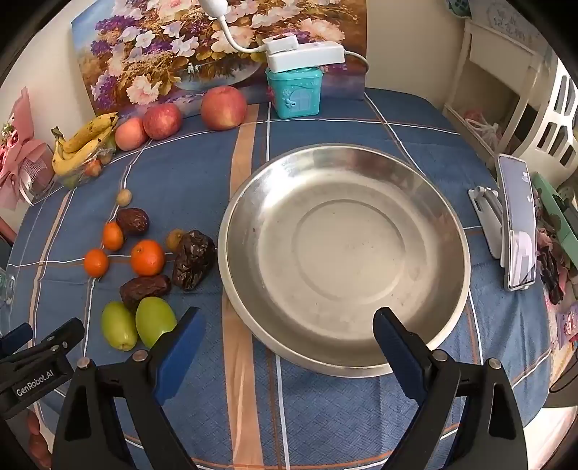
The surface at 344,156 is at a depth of 232 mm.
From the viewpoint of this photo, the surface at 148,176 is 274 mm away.
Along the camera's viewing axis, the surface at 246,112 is 304 mm out.
